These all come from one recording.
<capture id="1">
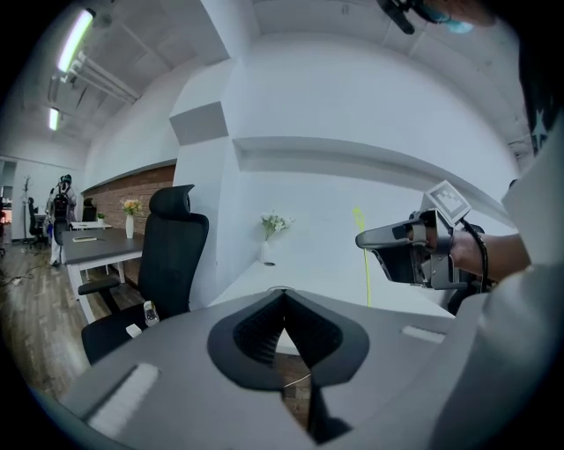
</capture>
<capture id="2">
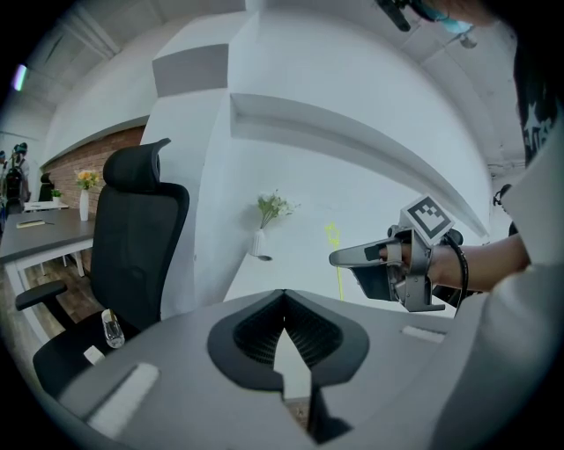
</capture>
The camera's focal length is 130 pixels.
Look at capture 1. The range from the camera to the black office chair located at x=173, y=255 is 0.49 m.
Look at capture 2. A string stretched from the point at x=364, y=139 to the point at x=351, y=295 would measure 0.80 m.
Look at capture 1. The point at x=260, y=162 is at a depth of 0.83 m.
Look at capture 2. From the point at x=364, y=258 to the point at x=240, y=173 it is 0.63 m.
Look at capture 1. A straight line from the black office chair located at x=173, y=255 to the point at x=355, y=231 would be 0.98 m long.
